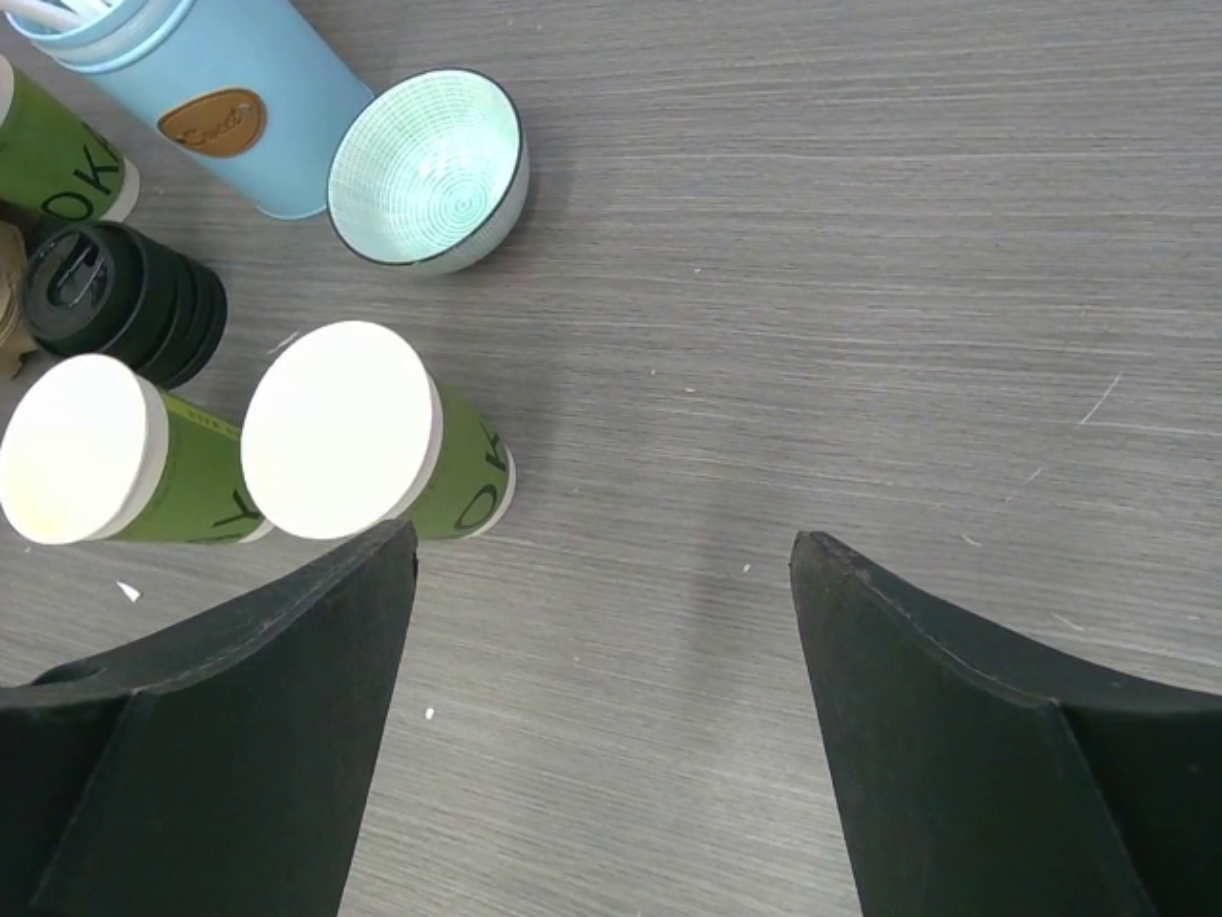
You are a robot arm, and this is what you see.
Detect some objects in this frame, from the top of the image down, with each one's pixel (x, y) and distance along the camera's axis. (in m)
blue plastic canister: [249, 88], 0.382 m
green paper cup: [54, 165], 0.467 m
green paper cup: [432, 176], 0.419 m
green paper cup: [348, 432], 0.293 m
green paper cup: [92, 451], 0.329 m

